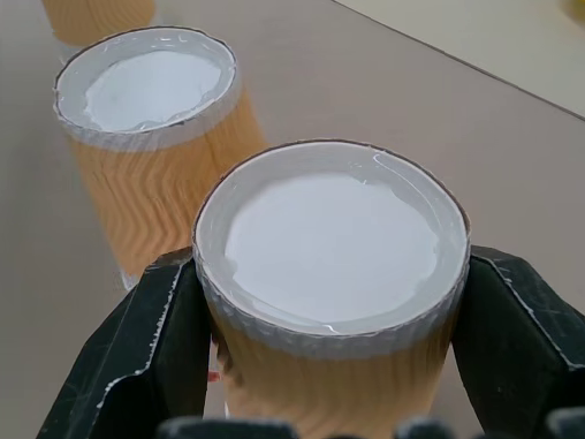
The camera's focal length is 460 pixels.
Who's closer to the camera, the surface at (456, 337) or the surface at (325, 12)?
surface at (456, 337)
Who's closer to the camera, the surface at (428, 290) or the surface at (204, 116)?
surface at (428, 290)
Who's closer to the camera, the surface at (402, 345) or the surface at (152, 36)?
surface at (402, 345)
